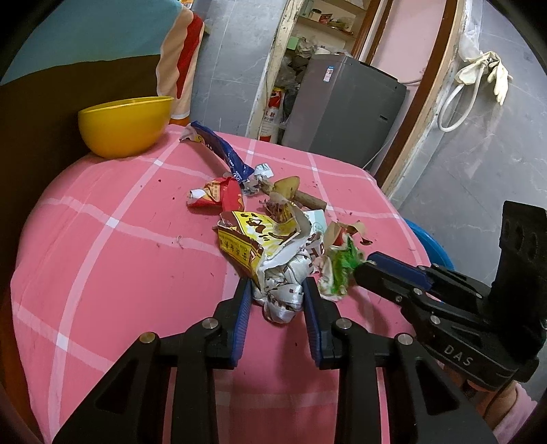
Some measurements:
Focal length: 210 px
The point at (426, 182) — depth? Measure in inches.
About 32.5 inches

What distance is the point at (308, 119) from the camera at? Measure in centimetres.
About 114.6 centimetres

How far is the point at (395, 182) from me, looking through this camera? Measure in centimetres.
About 91.6 centimetres

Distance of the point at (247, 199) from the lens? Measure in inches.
About 8.6 inches

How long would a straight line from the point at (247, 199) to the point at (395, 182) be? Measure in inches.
About 38.1 inches

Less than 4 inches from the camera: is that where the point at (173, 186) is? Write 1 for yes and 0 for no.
0

